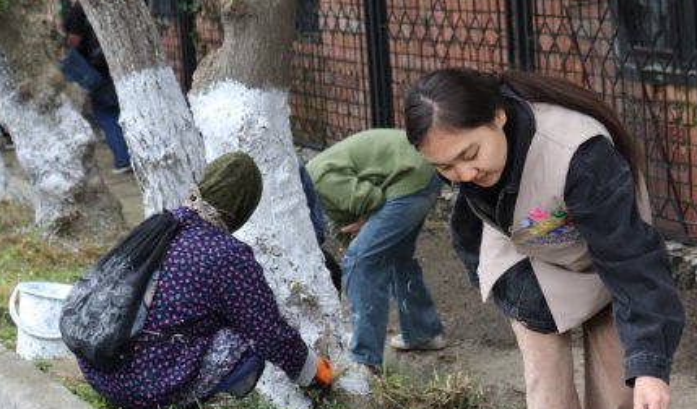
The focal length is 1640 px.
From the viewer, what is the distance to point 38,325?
6.43 m

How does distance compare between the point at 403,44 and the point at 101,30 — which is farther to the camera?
the point at 403,44

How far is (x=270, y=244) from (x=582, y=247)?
2.08 m

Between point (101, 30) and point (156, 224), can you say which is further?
point (101, 30)

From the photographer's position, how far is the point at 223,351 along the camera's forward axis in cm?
530

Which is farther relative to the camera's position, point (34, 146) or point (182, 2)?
point (182, 2)

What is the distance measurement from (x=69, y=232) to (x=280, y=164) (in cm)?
392

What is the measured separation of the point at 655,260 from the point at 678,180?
448 cm

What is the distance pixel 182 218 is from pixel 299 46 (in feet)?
23.9

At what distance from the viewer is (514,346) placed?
24.3 feet

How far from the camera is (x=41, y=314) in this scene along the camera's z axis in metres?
6.43

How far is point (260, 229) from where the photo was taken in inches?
234

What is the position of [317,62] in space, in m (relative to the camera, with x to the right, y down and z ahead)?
(-0.23, -1.05, 12.16)

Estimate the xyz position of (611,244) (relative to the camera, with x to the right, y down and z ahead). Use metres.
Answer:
(0.62, 0.09, 3.83)

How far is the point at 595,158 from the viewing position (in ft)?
12.7

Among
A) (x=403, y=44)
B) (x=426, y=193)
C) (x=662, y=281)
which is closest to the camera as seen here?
(x=662, y=281)

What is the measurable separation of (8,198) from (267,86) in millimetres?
5242

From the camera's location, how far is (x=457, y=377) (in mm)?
5981

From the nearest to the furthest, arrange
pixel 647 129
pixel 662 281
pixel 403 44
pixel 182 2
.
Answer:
1. pixel 662 281
2. pixel 647 129
3. pixel 403 44
4. pixel 182 2

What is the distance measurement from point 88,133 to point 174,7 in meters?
4.54

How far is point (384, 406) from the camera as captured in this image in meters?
5.87

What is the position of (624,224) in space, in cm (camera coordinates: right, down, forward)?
(65, 5, 383)

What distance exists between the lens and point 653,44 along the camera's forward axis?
8.24 meters
